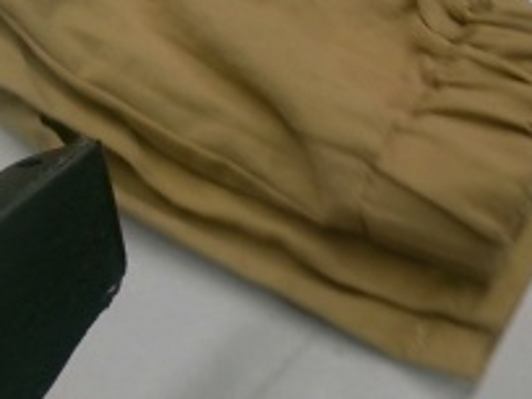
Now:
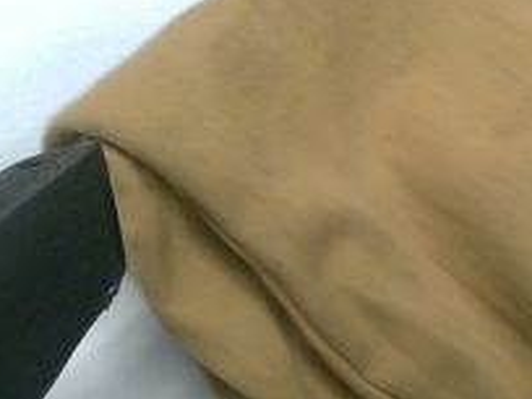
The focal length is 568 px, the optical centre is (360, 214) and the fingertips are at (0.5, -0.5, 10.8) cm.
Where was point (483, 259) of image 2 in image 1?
[174, 15]
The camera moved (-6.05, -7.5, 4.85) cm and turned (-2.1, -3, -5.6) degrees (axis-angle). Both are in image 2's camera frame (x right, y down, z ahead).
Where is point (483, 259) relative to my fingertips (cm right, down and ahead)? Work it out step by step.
Match in image 1: (174, 15)
Lens distortion: small
Without the rotation = (174, 15) rotated by (2.1, 3, 5.6) degrees = (225, -21)
Parallax in y = -21 - 259 = -280 px
Pixels from centre = -21 - 214 = -235 px
Depth = (focal length · move down - pixels from centre · move ahead) / parallax = (568 · (-7.5) - (-235) · 4.85) / (-280) = (-4260 - (-1139.75)) / (-280) = -3120.25 / (-280) = 11.1 cm
Right of the camera = (x - centre x) · depth / focal length = (483 - 360) · 11.1 / 568 = 2.4 cm
Down from the camera = (y - centre y) · depth / focal length = (259 - 214) · 11.1 / 568 = 0.9 cm
Offset = (right, down, depth) - fingertips = (2.4, 0.9, 11.1) - (0.5, -0.5, 10.8) = (1.9, 1.4, 0.3) cm
Would the fingertips close on that exact spot? maybe
